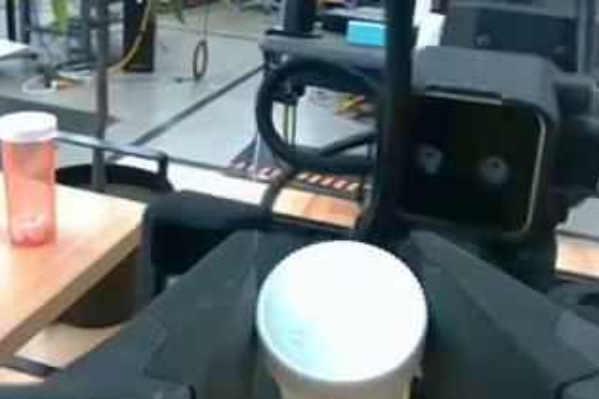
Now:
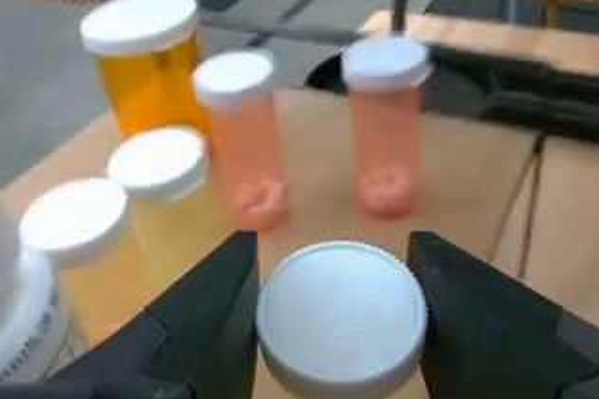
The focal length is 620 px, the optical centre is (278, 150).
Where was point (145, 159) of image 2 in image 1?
out of view
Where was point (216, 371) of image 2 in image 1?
on the gripper
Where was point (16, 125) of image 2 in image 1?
out of view
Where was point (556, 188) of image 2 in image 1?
hidden
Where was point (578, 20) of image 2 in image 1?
hidden
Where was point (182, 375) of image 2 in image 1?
on the gripper
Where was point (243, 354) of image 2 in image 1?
on the gripper
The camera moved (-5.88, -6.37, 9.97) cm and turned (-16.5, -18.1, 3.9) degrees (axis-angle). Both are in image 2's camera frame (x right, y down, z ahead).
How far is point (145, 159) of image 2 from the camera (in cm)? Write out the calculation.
Same point in image 1: out of view, so can't triangulate
Estimated depth ~ 16.7 cm
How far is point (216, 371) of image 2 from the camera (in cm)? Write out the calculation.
Same point in image 1: it moves with the camera, so can't triangulate
Estimated depth ~ 7.0 cm
